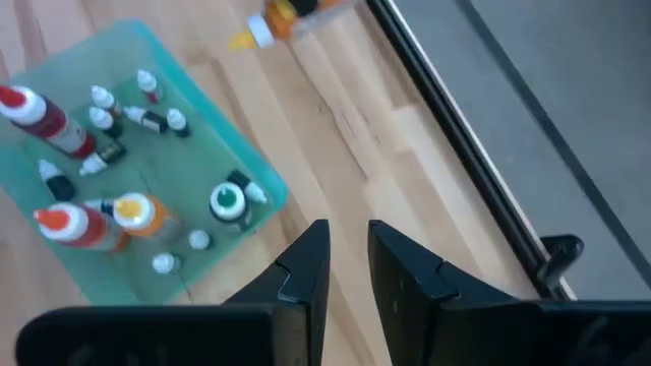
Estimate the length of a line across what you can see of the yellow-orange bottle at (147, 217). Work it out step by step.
Actual span ≈ 3.3 cm
Opposite edges: (143, 235), (152, 197)
Span in the image = √((152 - 143)² + (235 - 197)²) = 39 px
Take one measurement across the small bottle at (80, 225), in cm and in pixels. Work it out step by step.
Actual span ≈ 3.3 cm
Opposite edges: (76, 247), (85, 207)
Span in the image = √((85 - 76)² + (247 - 207)²) = 41 px
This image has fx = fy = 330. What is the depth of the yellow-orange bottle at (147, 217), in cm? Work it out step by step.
Depth = focal length × actual span / span in the image = 330 × 3.3 / 39 = 27.9 cm
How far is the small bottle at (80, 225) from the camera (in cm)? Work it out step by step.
Depth = focal length × actual span / span in the image = 330 × 3.3 / 41 = 26.6 cm
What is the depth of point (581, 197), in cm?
147.7
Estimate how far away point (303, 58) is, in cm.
43.6
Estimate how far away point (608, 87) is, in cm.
169.1
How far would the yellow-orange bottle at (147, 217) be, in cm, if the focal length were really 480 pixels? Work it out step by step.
Depth = focal length × actual span / span in the image = 480 × 3.3 / 39 = 40.6 cm
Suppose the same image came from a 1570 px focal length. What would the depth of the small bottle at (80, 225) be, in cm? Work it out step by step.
Depth = focal length × actual span / span in the image = 1570 × 3.3 / 41 = 126.4 cm
